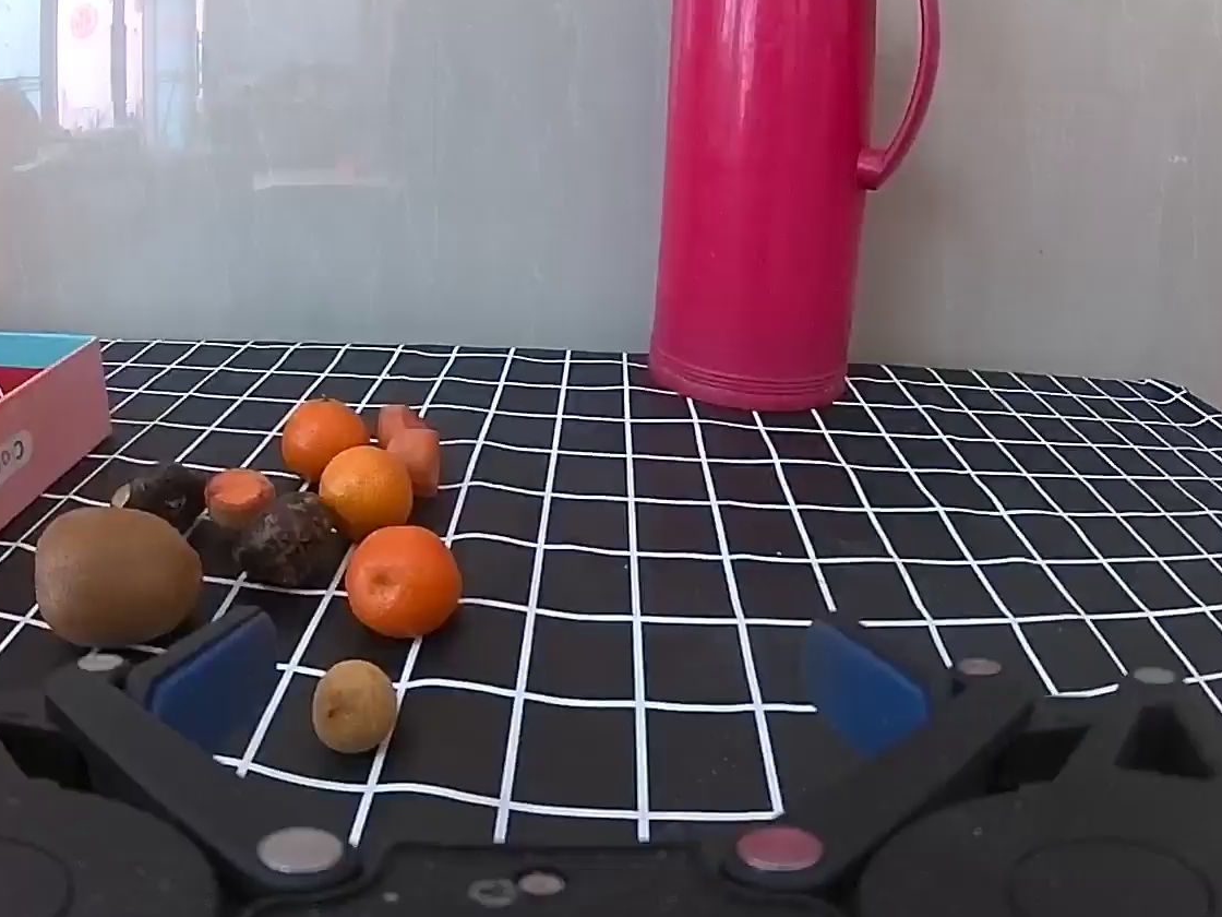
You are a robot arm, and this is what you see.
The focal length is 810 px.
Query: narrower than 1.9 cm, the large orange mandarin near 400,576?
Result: no
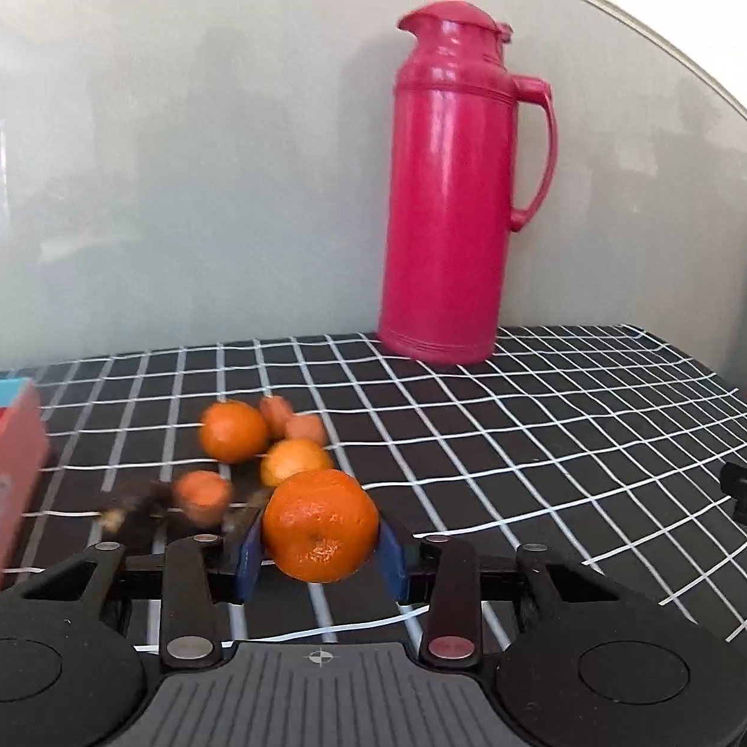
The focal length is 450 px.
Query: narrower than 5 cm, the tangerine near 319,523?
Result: yes
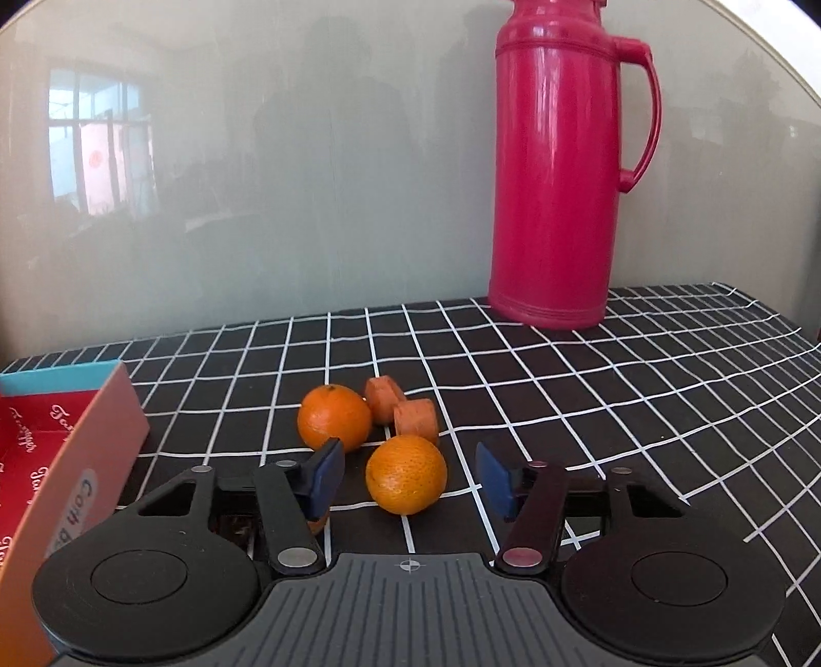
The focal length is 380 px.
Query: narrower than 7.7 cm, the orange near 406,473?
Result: yes
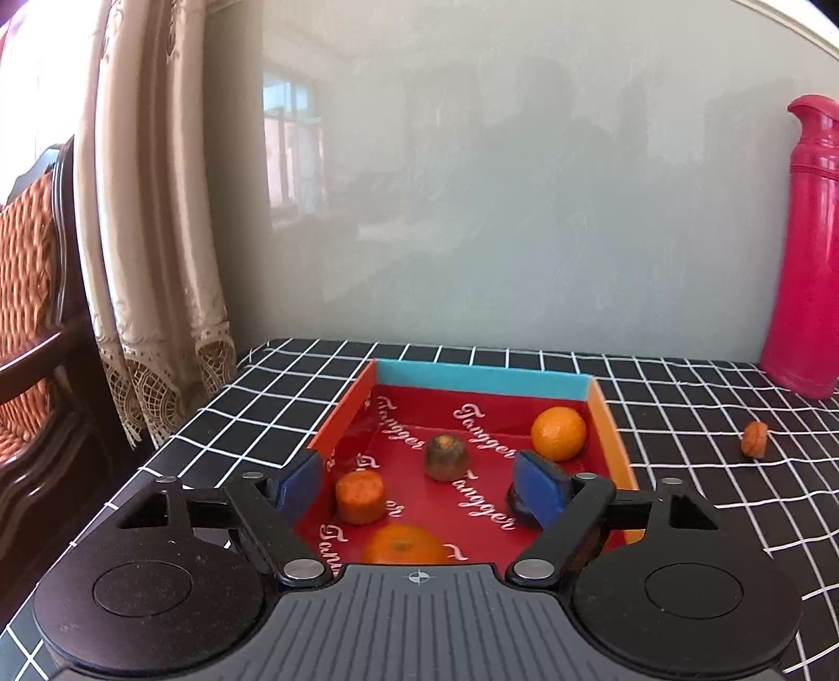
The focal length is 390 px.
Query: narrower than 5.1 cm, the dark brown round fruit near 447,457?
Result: yes
